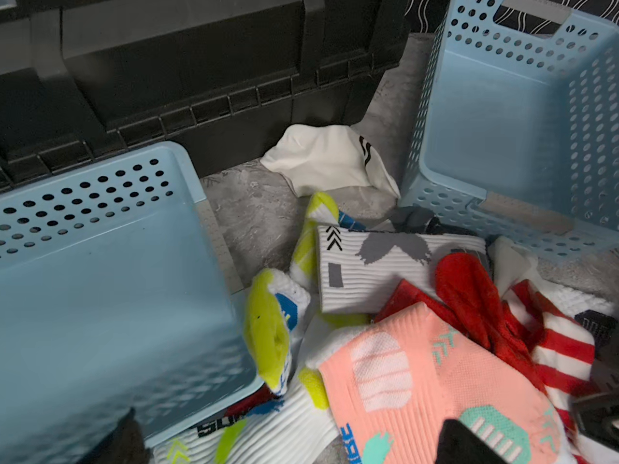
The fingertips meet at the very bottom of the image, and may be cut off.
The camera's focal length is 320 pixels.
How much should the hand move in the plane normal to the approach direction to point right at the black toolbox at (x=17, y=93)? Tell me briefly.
Go 6.8 in left and 3.2 in up.
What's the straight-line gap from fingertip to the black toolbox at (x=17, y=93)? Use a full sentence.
The gap from the gripper tips to the black toolbox at (x=17, y=93) is around 9.8 in.
